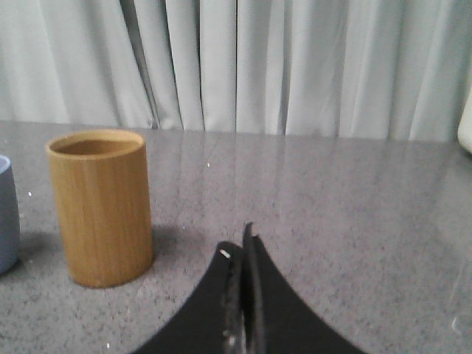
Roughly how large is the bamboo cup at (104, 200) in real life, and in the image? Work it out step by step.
Physical size: about 14.6 cm
Endpoints: (92, 131), (119, 283)
Apparent size = sqrt((119 - 92)^2 + (283 - 131)^2) = 154 px
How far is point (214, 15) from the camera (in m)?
0.71
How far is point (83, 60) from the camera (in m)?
0.78
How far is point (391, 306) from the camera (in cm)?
31.8
